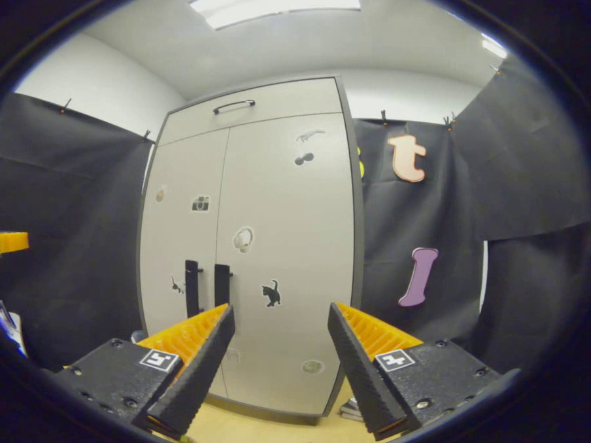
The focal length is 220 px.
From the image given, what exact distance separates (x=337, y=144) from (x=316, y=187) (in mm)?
108

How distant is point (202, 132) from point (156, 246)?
338 mm

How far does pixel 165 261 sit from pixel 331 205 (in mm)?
379

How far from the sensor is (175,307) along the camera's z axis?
0.374 meters

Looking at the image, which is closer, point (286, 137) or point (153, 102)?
point (286, 137)

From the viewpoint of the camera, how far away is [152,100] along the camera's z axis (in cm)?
133.4

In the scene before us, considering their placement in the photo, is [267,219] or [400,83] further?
[400,83]

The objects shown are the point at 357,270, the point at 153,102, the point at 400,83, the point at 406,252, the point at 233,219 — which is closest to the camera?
the point at 357,270

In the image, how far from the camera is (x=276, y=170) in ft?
1.272

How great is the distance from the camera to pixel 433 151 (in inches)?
31.06

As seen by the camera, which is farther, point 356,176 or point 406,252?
point 406,252

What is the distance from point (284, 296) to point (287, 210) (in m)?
0.174

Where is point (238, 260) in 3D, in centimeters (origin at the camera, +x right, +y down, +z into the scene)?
(-10.6, 8.3, 37.2)

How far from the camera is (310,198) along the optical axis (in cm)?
36.6

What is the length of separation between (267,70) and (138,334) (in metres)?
2.249

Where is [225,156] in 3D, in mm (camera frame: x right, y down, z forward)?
(-150, -163, 416)

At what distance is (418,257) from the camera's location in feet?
2.441

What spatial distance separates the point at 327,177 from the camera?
365 millimetres

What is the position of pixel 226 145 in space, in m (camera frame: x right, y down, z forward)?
(-0.153, -0.197, 0.424)

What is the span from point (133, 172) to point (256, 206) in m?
1.142

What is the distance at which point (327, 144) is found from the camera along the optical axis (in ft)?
1.234

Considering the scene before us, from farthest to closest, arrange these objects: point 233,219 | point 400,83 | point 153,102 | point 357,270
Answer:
1. point 153,102
2. point 400,83
3. point 233,219
4. point 357,270

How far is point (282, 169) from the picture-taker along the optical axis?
385mm
